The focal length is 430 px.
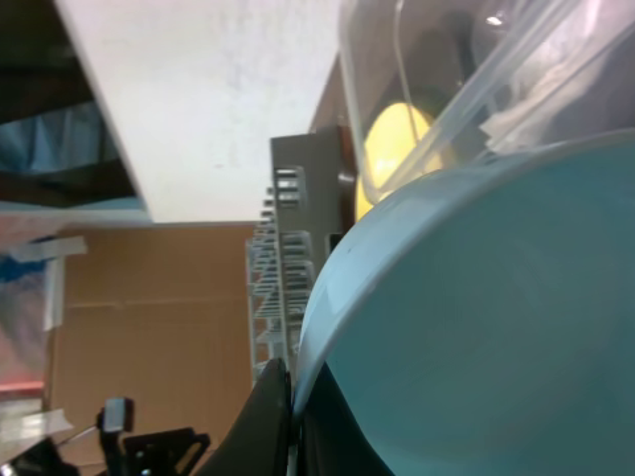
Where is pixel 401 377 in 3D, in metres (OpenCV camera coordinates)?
(0.027, 0.046, 0.142)

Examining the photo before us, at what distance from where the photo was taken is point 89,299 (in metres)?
1.093

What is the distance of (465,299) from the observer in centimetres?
14.4

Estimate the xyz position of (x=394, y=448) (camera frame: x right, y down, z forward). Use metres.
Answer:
(0.025, 0.069, 0.142)

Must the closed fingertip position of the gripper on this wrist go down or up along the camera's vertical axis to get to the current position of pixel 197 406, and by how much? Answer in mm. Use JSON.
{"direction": "down", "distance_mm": 384}

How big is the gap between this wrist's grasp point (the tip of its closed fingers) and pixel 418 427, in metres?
0.071

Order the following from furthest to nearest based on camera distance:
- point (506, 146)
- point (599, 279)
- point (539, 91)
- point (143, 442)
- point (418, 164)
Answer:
point (143, 442)
point (506, 146)
point (539, 91)
point (418, 164)
point (599, 279)

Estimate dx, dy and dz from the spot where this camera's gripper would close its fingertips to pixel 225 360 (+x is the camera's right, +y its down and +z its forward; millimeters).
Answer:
(-230, 278, 992)

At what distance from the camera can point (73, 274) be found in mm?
1109

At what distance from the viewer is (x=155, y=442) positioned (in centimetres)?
47.7

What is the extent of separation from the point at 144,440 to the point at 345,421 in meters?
0.493

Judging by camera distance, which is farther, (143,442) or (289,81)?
(289,81)

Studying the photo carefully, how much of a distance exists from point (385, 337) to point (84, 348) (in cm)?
113.0

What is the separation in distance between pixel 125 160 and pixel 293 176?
17.93 inches

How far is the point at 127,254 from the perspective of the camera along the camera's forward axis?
1146mm

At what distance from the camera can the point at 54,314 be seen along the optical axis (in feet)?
3.509

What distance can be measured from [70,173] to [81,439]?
762 millimetres

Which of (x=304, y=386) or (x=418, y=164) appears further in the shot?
(x=418, y=164)

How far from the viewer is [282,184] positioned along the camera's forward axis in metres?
0.596

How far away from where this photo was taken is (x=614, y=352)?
146 millimetres

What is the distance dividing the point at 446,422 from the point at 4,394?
1.226 meters

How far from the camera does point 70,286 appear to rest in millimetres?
1098

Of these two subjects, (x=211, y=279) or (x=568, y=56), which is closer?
(x=568, y=56)

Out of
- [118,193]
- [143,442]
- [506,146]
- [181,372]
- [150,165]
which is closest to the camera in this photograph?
[506,146]

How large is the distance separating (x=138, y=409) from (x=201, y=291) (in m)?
0.325

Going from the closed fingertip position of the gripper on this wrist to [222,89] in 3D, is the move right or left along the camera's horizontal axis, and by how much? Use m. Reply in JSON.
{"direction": "left", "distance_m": 0.145}

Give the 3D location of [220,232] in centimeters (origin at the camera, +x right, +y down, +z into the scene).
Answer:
(-27.5, -1.7, 119.8)
